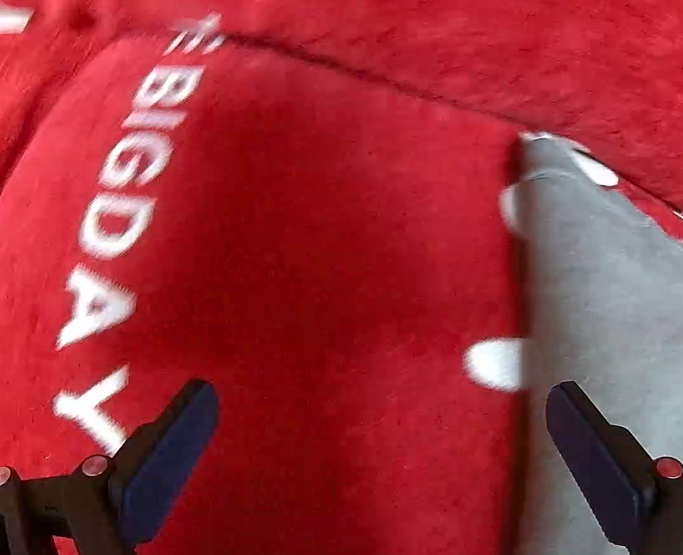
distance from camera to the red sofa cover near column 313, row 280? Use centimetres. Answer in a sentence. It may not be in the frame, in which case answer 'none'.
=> In camera coordinates, the red sofa cover near column 313, row 280 has a depth of 15.6 centimeters.
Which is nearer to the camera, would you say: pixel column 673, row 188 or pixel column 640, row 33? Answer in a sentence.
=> Checking pixel column 673, row 188 against pixel column 640, row 33, the one with less depth is pixel column 640, row 33.
